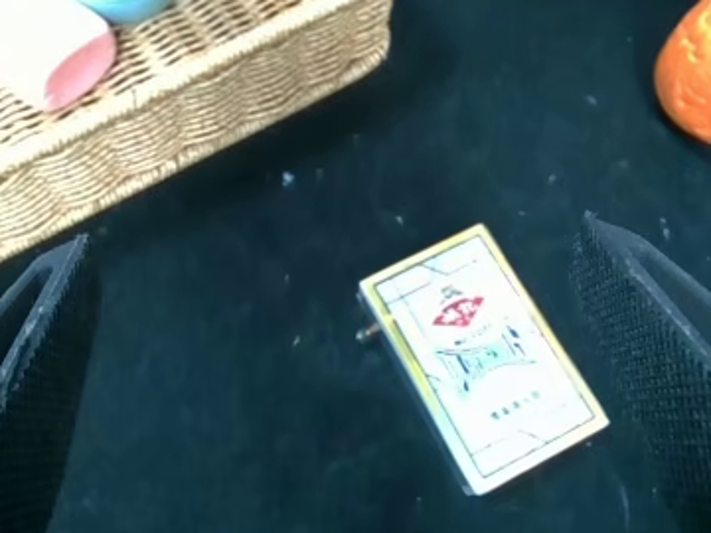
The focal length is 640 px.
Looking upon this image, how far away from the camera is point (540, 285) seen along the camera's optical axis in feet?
0.984

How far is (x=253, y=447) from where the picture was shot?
0.866 feet

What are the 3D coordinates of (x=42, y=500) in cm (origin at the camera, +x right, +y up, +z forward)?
(-4.3, -3.2, 8.4)

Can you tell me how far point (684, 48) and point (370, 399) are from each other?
0.208 metres

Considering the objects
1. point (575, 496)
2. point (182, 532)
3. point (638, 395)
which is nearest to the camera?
point (638, 395)

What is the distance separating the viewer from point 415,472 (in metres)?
0.267

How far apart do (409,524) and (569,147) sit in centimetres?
19.4

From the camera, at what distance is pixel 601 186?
32.0 centimetres

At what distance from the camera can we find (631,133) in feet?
1.086

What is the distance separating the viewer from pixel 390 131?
320 millimetres

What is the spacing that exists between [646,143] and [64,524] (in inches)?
12.56

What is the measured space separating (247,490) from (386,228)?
0.434ft

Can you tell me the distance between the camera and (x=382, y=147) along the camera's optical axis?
0.317 meters

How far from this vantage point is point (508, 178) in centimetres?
31.7

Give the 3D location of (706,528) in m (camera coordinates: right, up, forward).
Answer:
(0.050, -0.038, 0.097)

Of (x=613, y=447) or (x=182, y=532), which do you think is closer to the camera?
(x=182, y=532)

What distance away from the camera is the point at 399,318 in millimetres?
270

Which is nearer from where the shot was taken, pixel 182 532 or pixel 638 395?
pixel 638 395

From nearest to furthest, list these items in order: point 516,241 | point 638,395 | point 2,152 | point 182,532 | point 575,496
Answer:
point 638,395, point 2,152, point 182,532, point 575,496, point 516,241

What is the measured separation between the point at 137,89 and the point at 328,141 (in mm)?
105

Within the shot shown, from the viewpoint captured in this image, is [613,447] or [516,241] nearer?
[613,447]

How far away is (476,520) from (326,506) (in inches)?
2.39

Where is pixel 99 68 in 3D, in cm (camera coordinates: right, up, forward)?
(-12.3, 9.6, 29.6)
